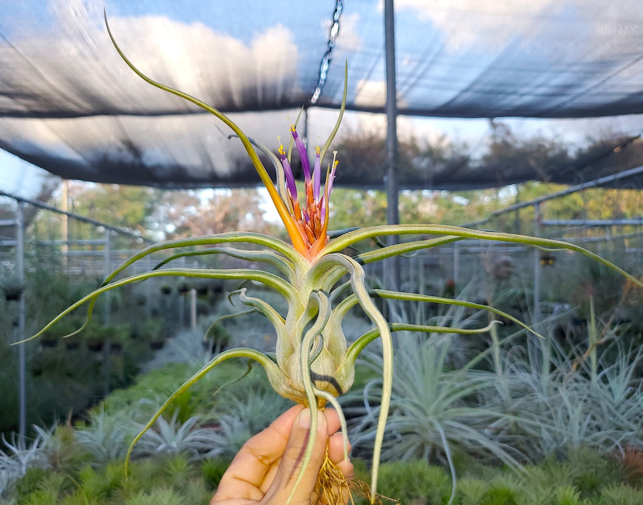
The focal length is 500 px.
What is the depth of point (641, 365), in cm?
394.0
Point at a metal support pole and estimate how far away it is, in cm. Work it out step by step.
Pixel: (21, 317)
Opposite edges: (19, 201), (23, 441)
Span in the image = √((23 − 19)² + (441 − 201)²) = 240 px
Actual span ≈ 170.0 cm
Distance = focal length × actual span / span in the image = 500 × 170.0 / 240 = 354.2 cm
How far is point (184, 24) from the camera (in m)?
3.464
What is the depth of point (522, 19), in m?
3.680
